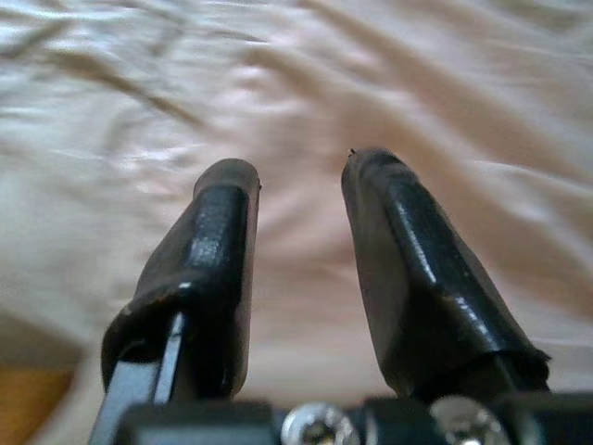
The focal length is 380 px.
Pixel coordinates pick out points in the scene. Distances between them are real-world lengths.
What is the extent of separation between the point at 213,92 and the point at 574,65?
0.24 metres

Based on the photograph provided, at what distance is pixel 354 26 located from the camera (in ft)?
0.80

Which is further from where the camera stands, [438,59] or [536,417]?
[438,59]

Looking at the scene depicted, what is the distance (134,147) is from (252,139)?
75 mm

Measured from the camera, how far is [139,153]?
0.23 meters

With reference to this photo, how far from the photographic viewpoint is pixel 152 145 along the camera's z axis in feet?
0.75

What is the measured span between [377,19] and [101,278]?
0.777 ft

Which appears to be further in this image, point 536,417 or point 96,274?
point 96,274

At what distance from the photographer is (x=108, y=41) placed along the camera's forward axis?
263 mm

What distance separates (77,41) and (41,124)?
0.07 meters

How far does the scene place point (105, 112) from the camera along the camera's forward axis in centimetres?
24.2

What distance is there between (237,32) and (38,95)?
146 mm

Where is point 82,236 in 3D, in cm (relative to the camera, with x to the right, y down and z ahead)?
(-12.7, 1.1, 21.5)

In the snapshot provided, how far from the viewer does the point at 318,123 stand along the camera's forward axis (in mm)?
216

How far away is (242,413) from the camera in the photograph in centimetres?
5.5

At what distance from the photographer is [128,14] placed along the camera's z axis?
272mm

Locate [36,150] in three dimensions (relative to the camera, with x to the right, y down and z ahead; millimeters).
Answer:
(-171, -45, 238)

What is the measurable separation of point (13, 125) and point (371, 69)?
9.51 inches

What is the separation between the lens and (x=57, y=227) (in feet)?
0.71

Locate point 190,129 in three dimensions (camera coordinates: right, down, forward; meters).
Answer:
(-0.067, -0.056, 0.229)
